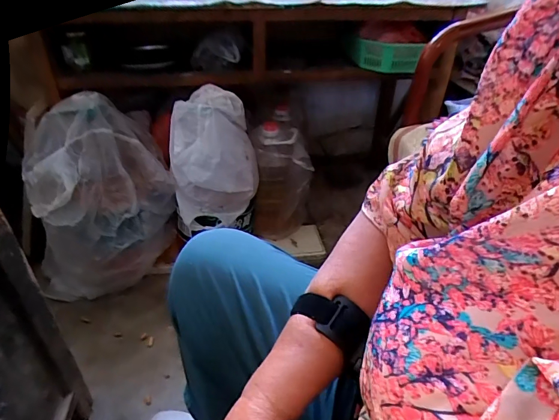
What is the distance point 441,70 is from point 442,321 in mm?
1031

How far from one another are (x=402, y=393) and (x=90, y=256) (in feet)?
2.914

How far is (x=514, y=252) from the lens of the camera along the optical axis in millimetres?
167

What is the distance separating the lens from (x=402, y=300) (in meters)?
0.221

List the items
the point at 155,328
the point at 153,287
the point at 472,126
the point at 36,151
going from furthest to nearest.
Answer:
the point at 153,287 > the point at 155,328 > the point at 36,151 > the point at 472,126

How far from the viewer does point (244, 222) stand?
1.070 meters

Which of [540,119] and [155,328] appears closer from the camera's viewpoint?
[540,119]

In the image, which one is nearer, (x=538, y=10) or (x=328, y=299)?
(x=538, y=10)

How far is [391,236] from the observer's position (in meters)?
0.313

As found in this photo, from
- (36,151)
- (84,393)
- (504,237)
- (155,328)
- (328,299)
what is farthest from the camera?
(155,328)

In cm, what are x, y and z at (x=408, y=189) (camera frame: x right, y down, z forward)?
(10.7, -1.7, 32.3)

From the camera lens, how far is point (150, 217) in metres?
0.990

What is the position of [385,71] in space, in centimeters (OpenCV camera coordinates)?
(29.9, -38.8, 109.3)

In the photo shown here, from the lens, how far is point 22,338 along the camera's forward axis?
57.0 centimetres

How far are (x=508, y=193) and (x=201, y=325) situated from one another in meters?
0.341

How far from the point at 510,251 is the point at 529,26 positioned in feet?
0.386

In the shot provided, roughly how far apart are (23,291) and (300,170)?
75.7 centimetres

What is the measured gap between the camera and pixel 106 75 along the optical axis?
1.012 metres

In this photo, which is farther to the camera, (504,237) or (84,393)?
(84,393)

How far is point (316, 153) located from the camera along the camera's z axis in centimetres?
161.0

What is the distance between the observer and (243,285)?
433 mm

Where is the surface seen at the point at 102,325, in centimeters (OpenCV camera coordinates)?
(-43.8, 28.5, 96.1)

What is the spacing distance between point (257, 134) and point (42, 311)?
715mm
